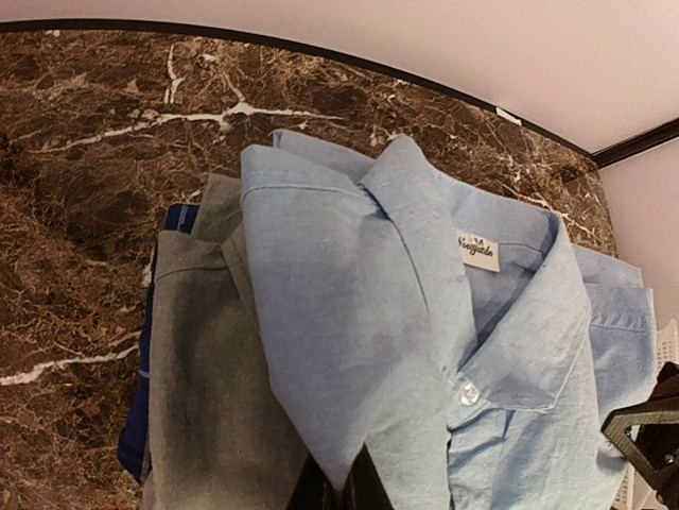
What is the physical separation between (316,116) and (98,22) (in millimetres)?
251

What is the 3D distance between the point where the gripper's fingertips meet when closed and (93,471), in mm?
227

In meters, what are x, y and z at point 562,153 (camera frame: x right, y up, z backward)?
(0.428, 0.189, -0.559)

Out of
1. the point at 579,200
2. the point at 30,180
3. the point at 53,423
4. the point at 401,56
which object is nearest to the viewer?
the point at 53,423

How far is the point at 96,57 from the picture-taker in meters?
0.251

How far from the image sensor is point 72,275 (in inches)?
8.66

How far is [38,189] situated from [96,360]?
0.139 meters

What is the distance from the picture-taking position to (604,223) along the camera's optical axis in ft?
1.936

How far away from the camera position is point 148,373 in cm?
17.0

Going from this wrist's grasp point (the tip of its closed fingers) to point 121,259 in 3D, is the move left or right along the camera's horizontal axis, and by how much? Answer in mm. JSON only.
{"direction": "left", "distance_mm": 156}

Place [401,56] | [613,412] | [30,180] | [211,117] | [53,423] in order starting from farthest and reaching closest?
[401,56]
[211,117]
[30,180]
[53,423]
[613,412]

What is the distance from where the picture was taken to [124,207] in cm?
24.6

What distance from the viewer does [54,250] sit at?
0.216m

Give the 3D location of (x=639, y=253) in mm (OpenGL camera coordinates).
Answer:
(688, 7, -608)

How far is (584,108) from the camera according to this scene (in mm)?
505

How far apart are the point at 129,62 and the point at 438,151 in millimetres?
342

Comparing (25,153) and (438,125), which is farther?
(438,125)

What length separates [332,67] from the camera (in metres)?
0.360

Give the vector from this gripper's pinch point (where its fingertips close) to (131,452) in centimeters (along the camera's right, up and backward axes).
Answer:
(-11.3, -5.4, -6.9)

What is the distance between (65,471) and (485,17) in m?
0.589

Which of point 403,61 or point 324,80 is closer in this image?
point 324,80

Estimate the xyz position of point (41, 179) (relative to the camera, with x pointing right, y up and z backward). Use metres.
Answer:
(-0.226, 0.060, -0.219)

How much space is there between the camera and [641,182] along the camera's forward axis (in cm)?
60.1

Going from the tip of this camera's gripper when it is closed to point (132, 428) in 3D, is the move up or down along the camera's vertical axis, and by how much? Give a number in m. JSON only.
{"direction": "down", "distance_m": 0.042}

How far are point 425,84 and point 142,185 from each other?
36.6cm

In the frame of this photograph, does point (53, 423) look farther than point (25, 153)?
No

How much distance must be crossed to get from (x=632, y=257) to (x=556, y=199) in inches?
13.24
